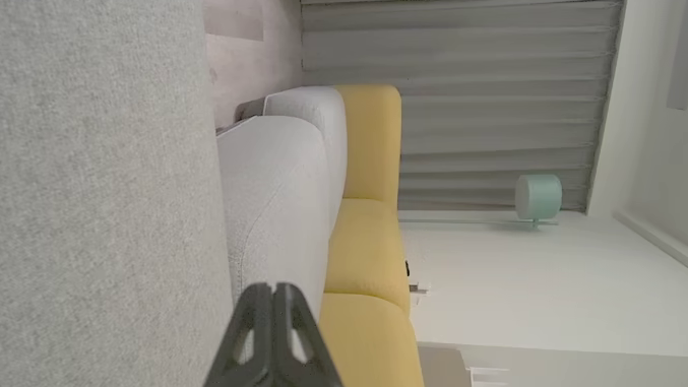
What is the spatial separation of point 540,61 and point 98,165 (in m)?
3.75

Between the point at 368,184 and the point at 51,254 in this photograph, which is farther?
the point at 368,184

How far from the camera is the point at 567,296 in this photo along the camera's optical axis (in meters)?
2.50

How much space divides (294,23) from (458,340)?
2.06m

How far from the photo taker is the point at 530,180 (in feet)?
10.80

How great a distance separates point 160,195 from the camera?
0.24 m

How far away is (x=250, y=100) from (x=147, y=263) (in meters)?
1.88

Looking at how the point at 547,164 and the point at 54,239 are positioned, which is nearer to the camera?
the point at 54,239

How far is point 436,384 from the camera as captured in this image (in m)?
1.78

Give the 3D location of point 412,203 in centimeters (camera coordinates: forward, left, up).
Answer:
(384.7, -49.3, -8.3)

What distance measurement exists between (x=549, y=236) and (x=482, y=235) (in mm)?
403

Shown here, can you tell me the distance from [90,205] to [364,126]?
2707 mm

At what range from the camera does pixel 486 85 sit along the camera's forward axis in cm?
361.3

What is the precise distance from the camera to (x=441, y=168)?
3767mm

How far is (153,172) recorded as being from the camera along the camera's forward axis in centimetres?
23.1

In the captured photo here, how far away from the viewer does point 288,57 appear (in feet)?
9.68

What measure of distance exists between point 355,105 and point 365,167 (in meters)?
0.34

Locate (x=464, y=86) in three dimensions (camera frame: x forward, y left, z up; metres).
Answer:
(3.616, -0.793, 0.706)

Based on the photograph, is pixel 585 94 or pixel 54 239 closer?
pixel 54 239

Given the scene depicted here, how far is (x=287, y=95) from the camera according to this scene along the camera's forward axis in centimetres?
187.8

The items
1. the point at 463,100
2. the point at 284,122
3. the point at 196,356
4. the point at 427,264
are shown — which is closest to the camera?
the point at 196,356

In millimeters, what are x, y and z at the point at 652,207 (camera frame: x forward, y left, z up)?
(3480, -1965, -105)

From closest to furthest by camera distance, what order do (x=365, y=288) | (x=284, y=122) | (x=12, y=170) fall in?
1. (x=12, y=170)
2. (x=284, y=122)
3. (x=365, y=288)
